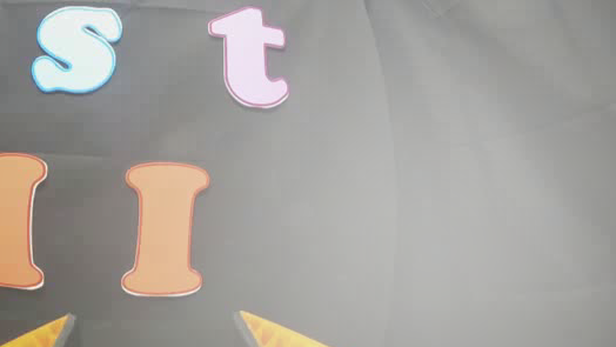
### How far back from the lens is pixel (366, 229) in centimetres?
92.7

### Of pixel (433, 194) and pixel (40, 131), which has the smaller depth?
pixel (40, 131)

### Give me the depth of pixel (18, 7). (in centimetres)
58.7

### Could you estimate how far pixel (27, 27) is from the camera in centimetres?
59.6

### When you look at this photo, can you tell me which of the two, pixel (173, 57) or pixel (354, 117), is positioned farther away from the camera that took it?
pixel (354, 117)

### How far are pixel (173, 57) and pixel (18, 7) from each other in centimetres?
40.1

